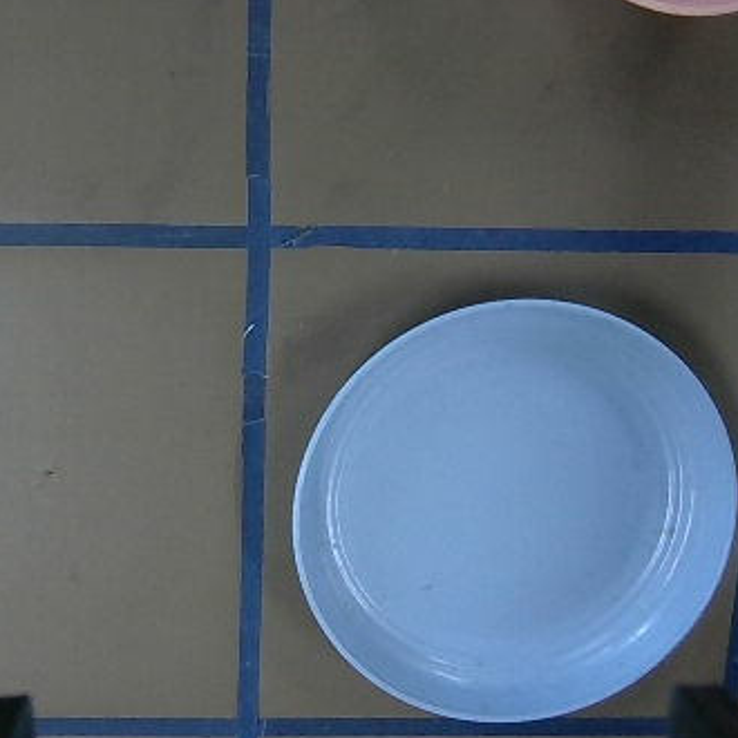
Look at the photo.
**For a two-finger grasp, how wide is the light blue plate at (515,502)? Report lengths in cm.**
19.7 centimeters

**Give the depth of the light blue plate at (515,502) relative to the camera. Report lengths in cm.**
48.5 centimeters

